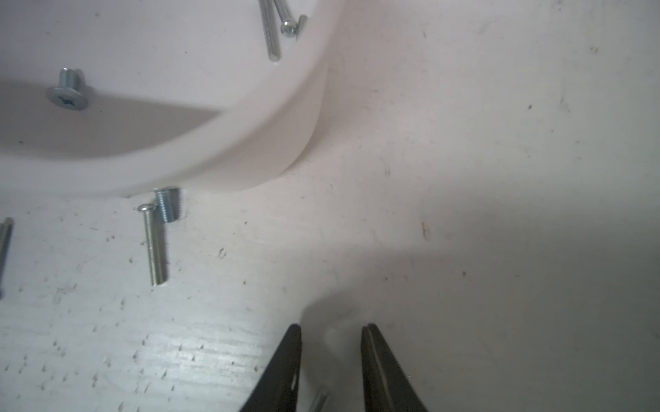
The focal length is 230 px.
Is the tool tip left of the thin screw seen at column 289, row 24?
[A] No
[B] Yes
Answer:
A
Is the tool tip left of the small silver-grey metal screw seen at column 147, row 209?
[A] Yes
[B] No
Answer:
B
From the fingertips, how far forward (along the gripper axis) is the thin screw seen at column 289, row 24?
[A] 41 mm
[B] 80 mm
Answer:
B
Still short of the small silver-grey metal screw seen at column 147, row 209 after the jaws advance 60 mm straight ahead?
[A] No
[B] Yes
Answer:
A
